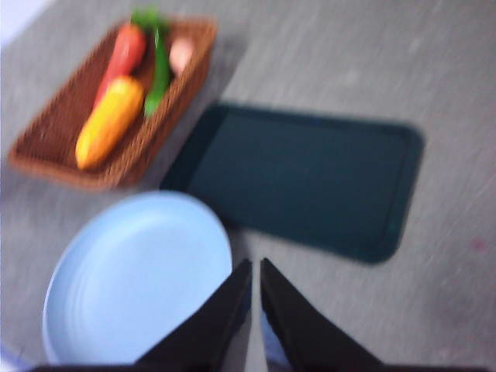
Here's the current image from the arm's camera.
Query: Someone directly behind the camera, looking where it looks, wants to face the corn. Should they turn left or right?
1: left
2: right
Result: 1
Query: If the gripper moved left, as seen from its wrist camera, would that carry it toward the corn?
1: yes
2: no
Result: 1
